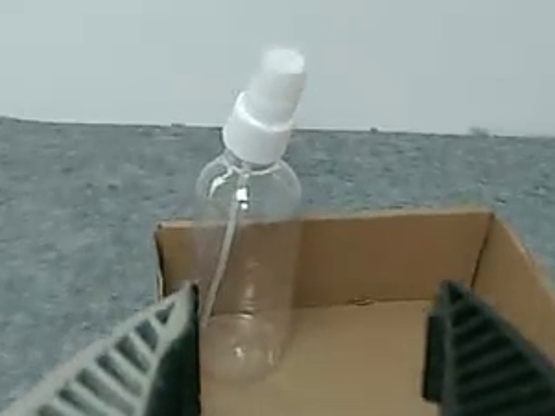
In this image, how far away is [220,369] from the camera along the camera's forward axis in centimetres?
45.3

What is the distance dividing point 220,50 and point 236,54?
0.013 metres

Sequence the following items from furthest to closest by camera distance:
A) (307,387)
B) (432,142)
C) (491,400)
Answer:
1. (432,142)
2. (307,387)
3. (491,400)

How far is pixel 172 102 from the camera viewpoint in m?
0.633

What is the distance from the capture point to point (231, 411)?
44.2 cm

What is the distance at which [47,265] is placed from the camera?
0.506 m

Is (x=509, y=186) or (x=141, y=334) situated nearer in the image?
(x=141, y=334)

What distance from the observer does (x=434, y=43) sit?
606 millimetres

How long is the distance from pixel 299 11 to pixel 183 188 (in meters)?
0.151

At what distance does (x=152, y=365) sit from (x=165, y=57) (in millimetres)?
521

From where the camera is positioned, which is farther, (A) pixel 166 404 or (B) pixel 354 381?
(B) pixel 354 381

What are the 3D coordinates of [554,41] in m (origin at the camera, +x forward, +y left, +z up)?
(0.611, -0.206, 0.124)

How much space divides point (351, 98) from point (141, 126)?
0.534 feet

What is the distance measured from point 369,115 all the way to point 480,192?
0.354ft

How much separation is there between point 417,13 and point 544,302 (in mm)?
247

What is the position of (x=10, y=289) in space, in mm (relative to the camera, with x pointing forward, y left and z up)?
(490, 156, -48)

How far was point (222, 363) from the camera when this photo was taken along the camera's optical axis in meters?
0.451

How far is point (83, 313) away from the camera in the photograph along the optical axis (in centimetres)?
47.8

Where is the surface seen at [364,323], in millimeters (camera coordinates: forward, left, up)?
(497, -52, -69)

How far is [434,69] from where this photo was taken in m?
0.621

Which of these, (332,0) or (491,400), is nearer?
(491,400)

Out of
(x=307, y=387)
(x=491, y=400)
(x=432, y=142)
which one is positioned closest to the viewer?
(x=491, y=400)

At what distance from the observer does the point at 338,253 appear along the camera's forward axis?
48.0cm
